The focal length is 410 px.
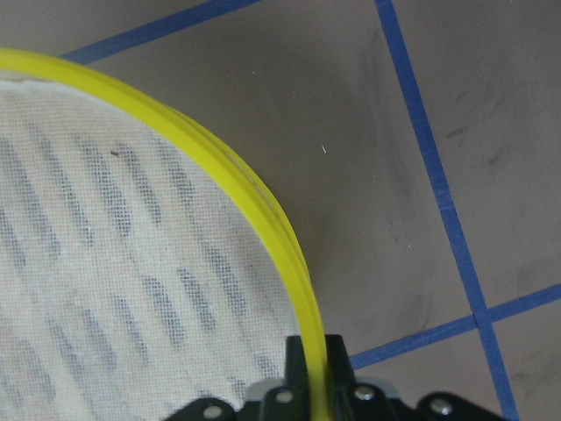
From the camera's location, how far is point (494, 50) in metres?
0.245

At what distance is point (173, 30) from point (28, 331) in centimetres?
17.9

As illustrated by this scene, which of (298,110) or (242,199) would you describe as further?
(298,110)

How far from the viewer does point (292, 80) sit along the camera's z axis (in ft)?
0.806

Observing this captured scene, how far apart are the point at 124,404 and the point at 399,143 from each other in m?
0.202

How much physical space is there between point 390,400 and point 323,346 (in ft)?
0.098

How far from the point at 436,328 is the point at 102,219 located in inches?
8.31

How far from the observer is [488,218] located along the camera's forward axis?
10.05 inches

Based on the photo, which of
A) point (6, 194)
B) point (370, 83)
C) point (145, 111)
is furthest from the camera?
point (370, 83)

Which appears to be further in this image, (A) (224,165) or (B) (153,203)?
(B) (153,203)

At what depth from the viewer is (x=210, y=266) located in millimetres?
166

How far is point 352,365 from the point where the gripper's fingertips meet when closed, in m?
0.117

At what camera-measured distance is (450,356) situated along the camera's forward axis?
26.4 centimetres

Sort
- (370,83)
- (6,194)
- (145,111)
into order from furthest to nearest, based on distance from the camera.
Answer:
1. (370,83)
2. (6,194)
3. (145,111)

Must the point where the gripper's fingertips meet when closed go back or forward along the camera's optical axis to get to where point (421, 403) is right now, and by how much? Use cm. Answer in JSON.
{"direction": "back", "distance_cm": 5.2}

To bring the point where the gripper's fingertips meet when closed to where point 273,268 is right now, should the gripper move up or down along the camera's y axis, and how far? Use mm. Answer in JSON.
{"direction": "up", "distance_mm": 35}

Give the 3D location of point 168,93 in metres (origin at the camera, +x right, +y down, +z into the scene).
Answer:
(-0.071, -0.069, 0.246)

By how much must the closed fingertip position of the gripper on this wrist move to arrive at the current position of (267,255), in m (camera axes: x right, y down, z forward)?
(-0.018, -0.041, 0.002)

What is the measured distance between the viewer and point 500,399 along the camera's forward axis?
267 mm

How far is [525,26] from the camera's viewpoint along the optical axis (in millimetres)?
244

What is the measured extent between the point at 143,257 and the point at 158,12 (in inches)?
6.15

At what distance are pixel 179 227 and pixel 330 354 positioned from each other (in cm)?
7.7

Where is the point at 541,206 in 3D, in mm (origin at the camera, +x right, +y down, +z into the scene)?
(161, -1, 255)

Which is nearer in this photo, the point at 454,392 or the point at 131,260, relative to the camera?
the point at 131,260

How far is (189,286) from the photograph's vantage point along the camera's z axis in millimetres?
168

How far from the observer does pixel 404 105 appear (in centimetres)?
24.8

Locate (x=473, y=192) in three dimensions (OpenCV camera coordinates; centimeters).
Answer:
(11.8, -1.0, 25.4)
